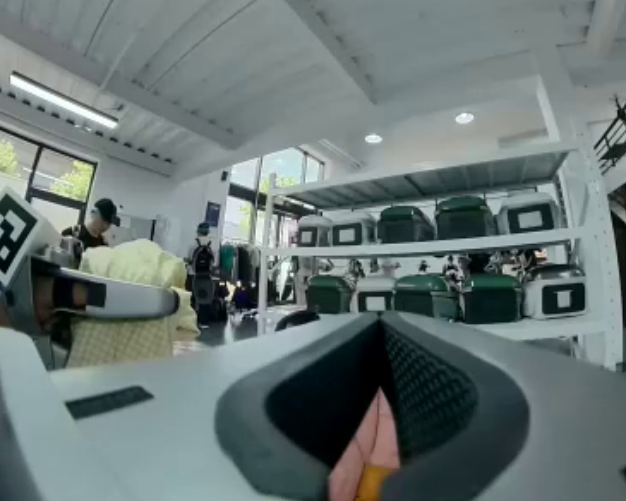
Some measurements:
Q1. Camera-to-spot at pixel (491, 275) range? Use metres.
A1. 1.105 m.

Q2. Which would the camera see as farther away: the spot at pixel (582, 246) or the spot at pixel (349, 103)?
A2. The spot at pixel (349, 103).

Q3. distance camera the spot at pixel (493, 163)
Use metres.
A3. 1.099 m.

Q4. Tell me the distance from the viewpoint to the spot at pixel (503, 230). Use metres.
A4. 1.104 m.

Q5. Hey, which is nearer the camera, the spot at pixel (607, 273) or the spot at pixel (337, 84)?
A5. The spot at pixel (607, 273).

